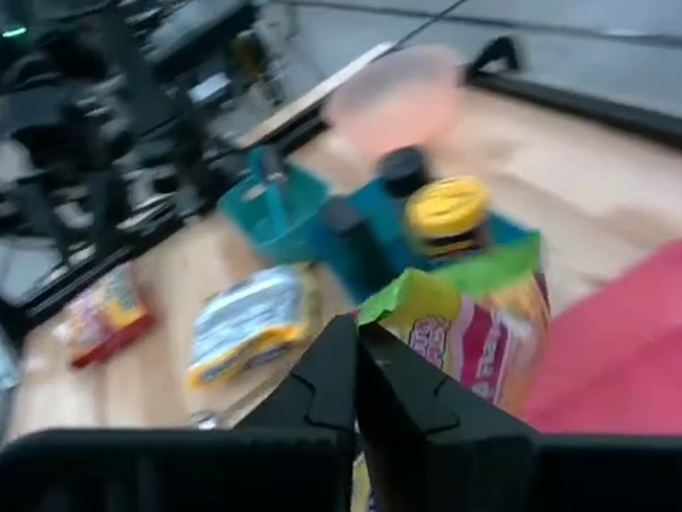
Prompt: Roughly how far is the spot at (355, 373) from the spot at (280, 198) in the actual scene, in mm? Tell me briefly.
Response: Going straight from the spot at (355, 373) to the spot at (280, 198) covers 475 mm.

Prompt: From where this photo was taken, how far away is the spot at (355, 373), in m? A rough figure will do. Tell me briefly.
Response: The spot at (355, 373) lies at roughly 0.08 m from the camera.

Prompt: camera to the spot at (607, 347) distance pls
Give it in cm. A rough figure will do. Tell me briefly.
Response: Seen from the camera, the spot at (607, 347) lies at a depth of 30 cm.

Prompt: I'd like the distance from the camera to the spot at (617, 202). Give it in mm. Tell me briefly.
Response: The z-distance from the camera to the spot at (617, 202) is 397 mm.

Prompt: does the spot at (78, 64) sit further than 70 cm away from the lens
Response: No.

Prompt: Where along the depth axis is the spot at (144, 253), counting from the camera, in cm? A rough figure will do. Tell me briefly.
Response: From the lens, the spot at (144, 253) is about 69 cm away.

